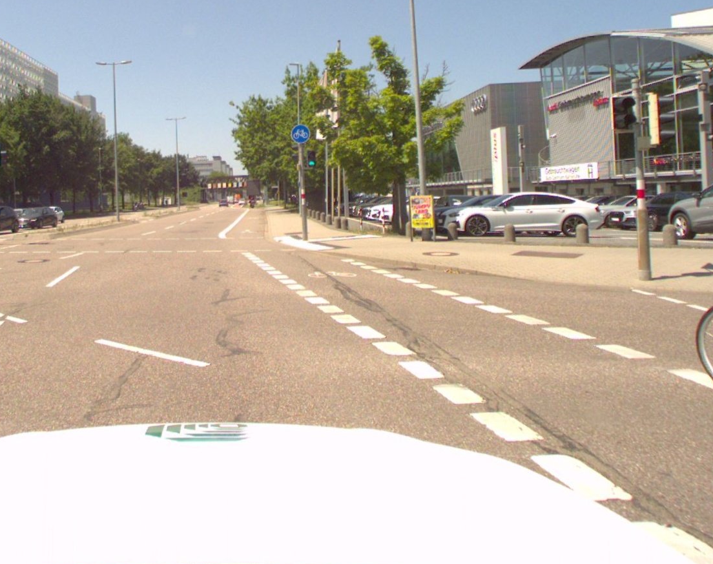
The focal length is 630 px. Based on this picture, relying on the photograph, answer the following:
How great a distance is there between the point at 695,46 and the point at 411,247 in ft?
84.0

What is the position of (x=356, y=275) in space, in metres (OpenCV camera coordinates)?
(-0.08, -0.13, 12.02)

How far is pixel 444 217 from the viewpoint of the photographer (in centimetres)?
2167

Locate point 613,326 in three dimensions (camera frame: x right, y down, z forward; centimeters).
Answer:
(261, 41, 787)

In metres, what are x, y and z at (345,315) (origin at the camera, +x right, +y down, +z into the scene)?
(-0.20, 0.39, 7.97)

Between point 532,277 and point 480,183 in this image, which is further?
point 480,183

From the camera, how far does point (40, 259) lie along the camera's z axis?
14.5 meters

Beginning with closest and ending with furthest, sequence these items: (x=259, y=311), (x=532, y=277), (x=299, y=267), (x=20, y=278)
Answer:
(x=259, y=311), (x=20, y=278), (x=532, y=277), (x=299, y=267)

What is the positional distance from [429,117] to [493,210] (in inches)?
136

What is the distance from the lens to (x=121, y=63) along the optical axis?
118 ft

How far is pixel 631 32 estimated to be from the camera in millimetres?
39612

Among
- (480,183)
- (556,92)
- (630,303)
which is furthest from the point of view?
(480,183)

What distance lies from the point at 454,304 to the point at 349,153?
1339 cm

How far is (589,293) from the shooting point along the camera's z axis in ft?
33.7

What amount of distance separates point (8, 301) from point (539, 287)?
8209 mm

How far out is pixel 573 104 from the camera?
48.9 metres

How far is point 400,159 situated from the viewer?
20886 millimetres

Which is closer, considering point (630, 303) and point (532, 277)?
point (630, 303)

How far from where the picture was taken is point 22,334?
639cm

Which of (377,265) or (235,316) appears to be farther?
(377,265)

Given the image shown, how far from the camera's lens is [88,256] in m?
15.2

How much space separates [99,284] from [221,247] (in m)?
7.82

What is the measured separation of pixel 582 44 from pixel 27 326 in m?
47.4
